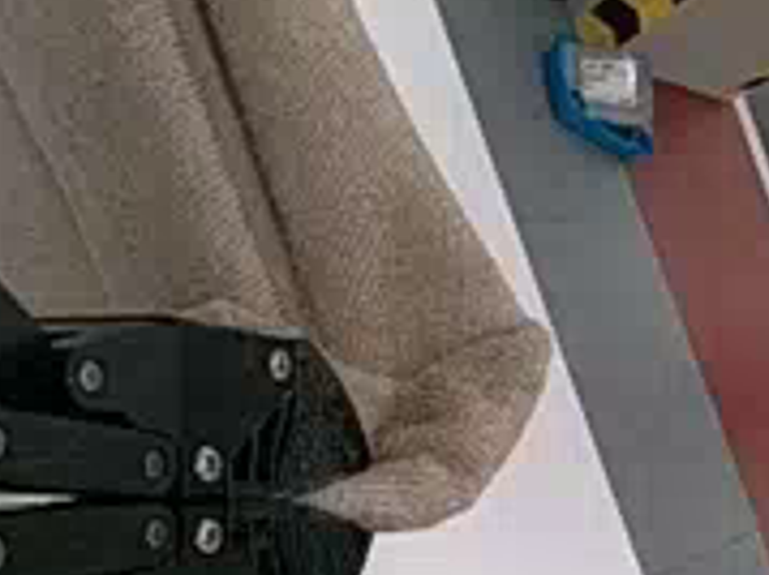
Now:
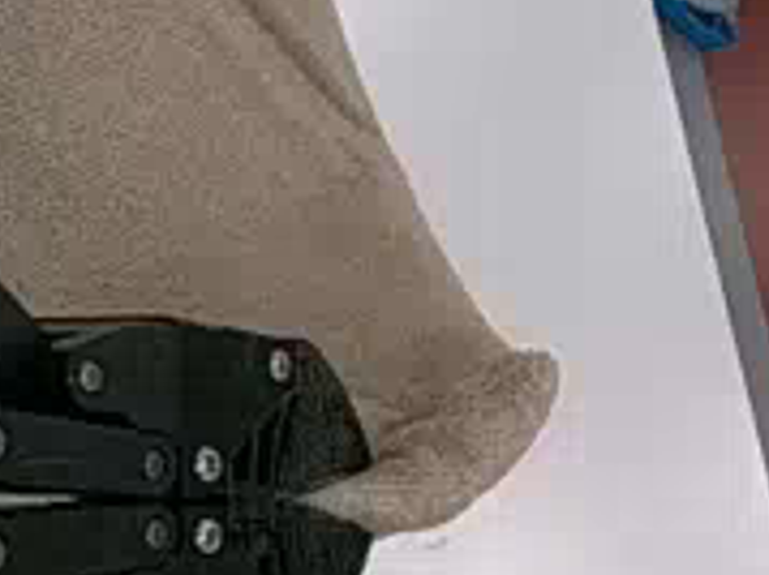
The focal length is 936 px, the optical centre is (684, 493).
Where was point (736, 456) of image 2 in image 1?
[607, 571]
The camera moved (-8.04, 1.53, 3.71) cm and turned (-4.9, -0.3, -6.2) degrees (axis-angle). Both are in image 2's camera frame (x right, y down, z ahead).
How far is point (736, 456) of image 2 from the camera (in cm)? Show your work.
Match in image 1: (607, 571)
Lens distortion: small
With the camera's turn undone = (607, 571) rotated by (4.9, 0.3, 6.2) degrees = (609, 482)
Shift in x = 609 - 736 = -127 px
Pixels from centre = 609 - 684 = -75 px
Depth = (focal length · move right - pixels from centre · move ahead) / shift = (936 · (-8.04) - (-75) · 3.71) / (-127) = (-7525.44 - (-278.25)) / (-127) = -7247.19 / (-127) = 57.1 cm
